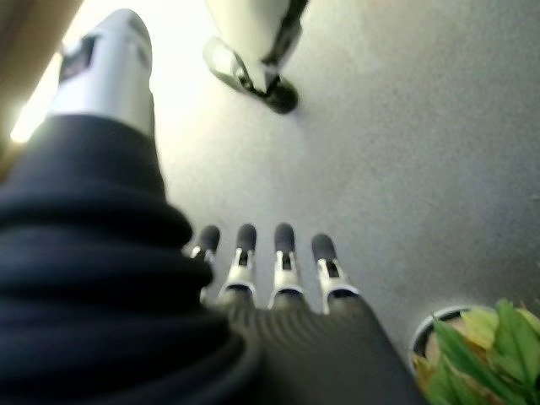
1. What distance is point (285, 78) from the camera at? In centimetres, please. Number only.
44.5
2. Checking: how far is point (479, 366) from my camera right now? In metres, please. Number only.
0.317
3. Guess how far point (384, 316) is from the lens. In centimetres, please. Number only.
52.2
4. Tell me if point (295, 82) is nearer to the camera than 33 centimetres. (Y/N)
N
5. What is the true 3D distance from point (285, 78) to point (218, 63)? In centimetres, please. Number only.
11.2
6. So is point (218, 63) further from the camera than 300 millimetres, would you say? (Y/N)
Y
